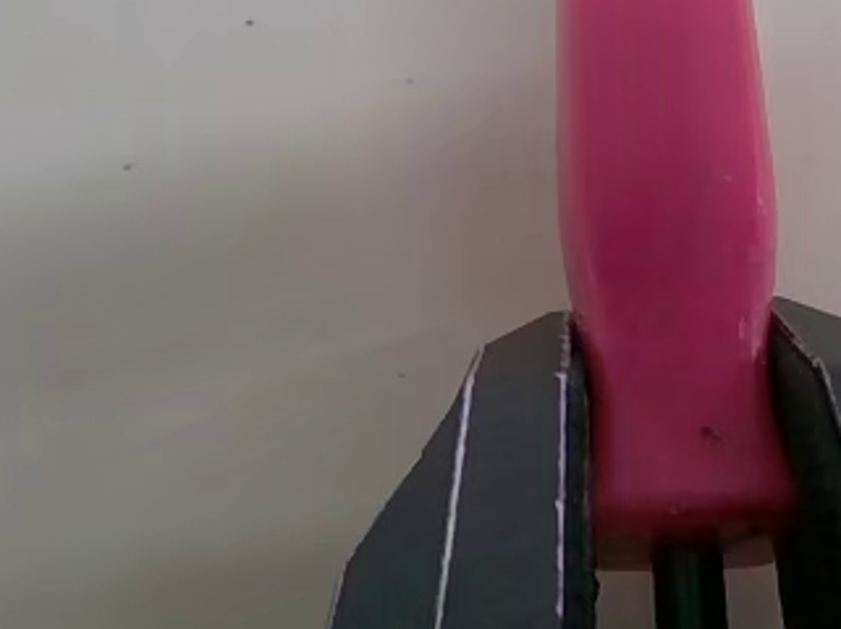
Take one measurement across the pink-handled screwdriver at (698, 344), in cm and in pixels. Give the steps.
Real size ≈ 1.5 cm
Opposite edges: (588, 354), (765, 339)
Size in pixels = √((765 − 588)² + (354 − 339)²) = 178 px
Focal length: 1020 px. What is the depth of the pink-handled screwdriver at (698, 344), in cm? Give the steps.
Depth = focal length × real size / size in pixels = 1020 × 1.5 / 178 = 8.6 cm
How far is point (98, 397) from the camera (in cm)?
10.4
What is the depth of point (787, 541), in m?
0.081
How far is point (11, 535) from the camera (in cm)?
9.6
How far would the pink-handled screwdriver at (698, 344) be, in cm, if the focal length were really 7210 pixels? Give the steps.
Depth = focal length × real size / size in pixels = 7210 × 1.5 / 178 = 60.8 cm
